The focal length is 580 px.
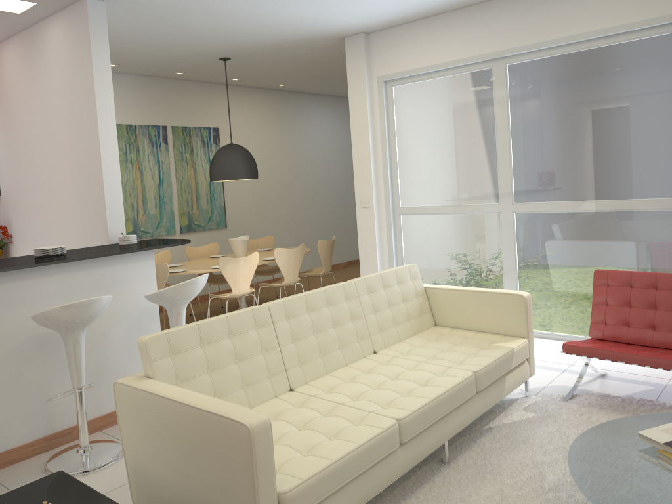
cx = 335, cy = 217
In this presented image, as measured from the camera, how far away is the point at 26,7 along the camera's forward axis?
4798mm

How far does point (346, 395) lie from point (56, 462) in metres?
1.82

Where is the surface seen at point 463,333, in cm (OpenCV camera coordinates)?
(92, 83, 418)

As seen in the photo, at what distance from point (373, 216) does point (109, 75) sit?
3.04 m

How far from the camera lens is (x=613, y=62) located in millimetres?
4858

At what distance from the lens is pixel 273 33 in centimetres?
612

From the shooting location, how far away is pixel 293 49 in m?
6.89

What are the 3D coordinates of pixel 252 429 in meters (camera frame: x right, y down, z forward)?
(-0.30, 0.76, 2.09)

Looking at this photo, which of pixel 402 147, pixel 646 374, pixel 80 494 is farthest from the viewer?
pixel 402 147

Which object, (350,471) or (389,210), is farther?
(389,210)

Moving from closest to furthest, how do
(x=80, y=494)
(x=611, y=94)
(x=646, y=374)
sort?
(x=80, y=494), (x=646, y=374), (x=611, y=94)

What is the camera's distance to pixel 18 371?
3595mm

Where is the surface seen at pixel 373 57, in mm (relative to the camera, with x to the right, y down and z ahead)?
(412, -1749, 6340)

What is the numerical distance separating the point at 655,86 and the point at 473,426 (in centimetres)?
310

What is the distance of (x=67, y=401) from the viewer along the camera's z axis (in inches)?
151

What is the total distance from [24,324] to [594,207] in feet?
14.7

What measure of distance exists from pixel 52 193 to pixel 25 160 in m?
0.61

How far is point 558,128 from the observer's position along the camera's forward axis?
5201mm

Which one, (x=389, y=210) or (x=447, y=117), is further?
(x=389, y=210)

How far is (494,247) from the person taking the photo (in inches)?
224

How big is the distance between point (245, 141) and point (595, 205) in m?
5.57

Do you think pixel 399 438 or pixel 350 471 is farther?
pixel 399 438

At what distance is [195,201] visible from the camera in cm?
834
